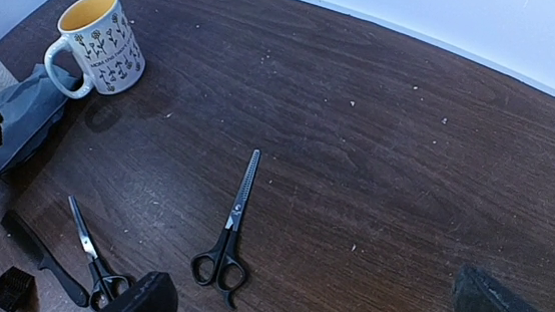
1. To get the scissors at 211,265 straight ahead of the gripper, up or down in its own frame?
down
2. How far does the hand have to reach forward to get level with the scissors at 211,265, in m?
0.141 m
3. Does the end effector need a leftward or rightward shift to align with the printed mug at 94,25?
left
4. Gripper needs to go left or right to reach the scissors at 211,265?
left
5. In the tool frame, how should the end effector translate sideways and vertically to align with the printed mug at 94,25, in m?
left by 0.253 m, up by 0.047 m
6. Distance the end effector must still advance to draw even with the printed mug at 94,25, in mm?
283 mm
